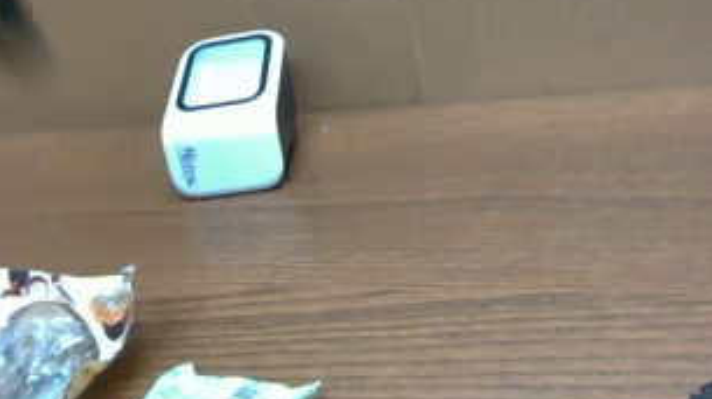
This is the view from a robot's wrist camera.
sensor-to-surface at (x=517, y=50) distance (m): 0.615
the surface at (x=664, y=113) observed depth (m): 0.557
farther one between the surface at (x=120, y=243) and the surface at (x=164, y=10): surface at (x=164, y=10)
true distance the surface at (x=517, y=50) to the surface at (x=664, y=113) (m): 0.125
